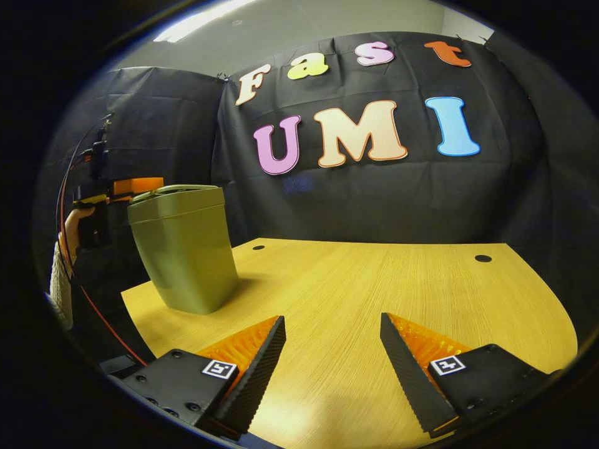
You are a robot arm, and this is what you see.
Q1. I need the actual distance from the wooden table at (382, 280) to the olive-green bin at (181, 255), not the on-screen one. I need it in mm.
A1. about 431 mm

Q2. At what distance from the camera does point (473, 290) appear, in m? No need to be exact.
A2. about 0.28 m

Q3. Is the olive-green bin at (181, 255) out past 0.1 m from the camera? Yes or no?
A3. yes

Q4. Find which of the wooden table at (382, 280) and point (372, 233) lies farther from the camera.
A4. point (372, 233)

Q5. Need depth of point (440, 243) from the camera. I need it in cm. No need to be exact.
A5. about 61 cm

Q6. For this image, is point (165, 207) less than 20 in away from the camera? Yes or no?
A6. yes

